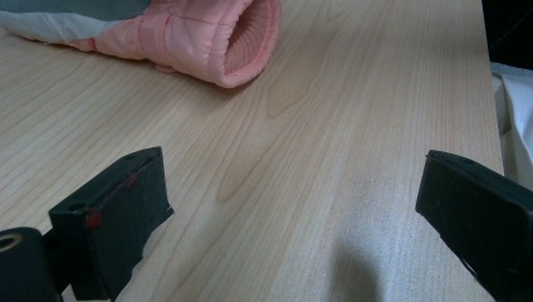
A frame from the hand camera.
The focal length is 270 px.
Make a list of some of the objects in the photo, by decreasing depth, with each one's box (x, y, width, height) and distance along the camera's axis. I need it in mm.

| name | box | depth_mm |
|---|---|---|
| white fabric | [492, 64, 41, 126] | 201 |
| white fabric | [0, 11, 118, 32] | 174 |
| pink jacket | [52, 0, 228, 88] | 140 |

